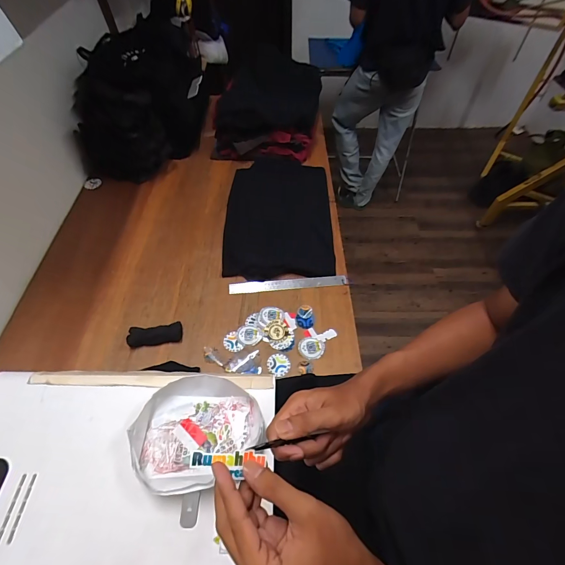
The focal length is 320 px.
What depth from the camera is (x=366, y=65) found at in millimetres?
1561

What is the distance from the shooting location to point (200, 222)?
1.015 metres

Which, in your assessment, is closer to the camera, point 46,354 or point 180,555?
point 180,555

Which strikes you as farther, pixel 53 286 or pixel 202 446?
pixel 53 286

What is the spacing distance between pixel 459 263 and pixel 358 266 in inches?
26.13

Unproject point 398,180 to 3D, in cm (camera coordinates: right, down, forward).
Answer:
(85.9, -75.0, 233.9)

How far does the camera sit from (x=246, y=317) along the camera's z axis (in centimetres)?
84.4

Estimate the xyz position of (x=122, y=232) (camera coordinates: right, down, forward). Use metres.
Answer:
(-0.515, -0.162, 1.037)

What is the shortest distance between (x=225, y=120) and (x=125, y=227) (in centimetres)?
50.1

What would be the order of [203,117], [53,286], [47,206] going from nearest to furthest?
[53,286] < [47,206] < [203,117]

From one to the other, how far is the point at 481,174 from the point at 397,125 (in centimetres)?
107.8

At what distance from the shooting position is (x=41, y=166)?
3.397ft

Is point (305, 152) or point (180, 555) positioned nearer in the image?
point (180, 555)

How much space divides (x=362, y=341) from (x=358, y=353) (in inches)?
35.51

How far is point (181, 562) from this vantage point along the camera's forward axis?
43.4 centimetres

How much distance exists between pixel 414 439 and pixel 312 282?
538 mm

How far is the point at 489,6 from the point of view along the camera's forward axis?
6.468 ft

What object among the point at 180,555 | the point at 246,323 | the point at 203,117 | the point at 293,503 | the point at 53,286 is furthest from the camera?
the point at 203,117

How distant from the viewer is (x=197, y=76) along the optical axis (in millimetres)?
1271

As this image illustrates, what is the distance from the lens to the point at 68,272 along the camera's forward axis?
3.202 ft

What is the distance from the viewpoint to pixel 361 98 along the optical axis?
1.721m

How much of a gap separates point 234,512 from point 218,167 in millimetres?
1166

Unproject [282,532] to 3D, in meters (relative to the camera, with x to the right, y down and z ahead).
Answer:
(0.000, 0.228, 0.291)
